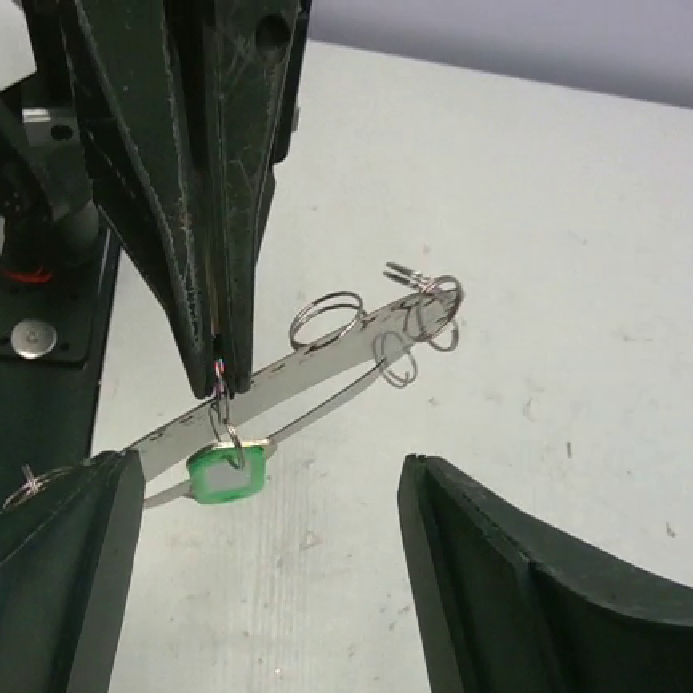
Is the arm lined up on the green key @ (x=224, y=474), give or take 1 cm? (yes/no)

No

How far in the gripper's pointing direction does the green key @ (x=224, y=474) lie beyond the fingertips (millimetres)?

17 mm

